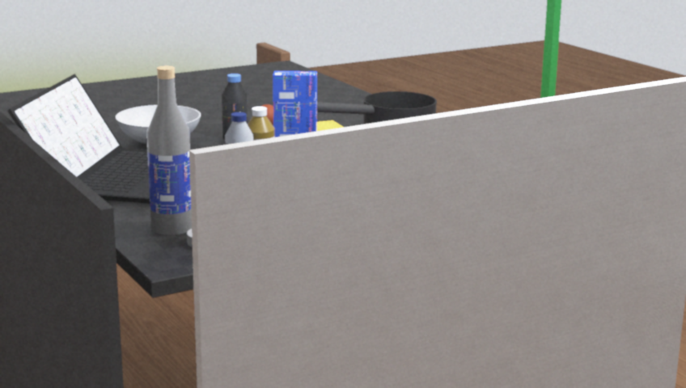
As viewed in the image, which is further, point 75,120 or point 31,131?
point 75,120

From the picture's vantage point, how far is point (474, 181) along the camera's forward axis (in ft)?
6.233

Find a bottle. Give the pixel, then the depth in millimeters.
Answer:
(233, 101), 2662 millimeters

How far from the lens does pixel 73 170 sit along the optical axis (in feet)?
7.741

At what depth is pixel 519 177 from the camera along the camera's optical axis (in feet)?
6.390

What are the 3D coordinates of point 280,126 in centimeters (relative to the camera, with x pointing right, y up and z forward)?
(-13.5, 14.6, 250.3)

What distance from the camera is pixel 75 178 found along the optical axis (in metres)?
1.957

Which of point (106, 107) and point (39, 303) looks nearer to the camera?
point (39, 303)

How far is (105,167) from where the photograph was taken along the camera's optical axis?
2443 millimetres

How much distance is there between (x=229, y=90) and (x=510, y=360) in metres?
0.981

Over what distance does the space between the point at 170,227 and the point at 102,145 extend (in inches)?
19.20

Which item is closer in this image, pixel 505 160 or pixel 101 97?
pixel 505 160

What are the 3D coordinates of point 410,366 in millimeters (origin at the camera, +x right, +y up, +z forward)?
(113, -290, 1944)

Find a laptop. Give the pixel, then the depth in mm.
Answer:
(84, 141), 2451 mm

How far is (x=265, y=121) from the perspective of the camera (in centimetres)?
240.3

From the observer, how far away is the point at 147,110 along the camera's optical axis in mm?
2751

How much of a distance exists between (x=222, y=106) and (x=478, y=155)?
947 millimetres

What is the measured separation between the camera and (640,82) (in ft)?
23.698

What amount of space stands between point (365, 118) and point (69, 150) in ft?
2.242
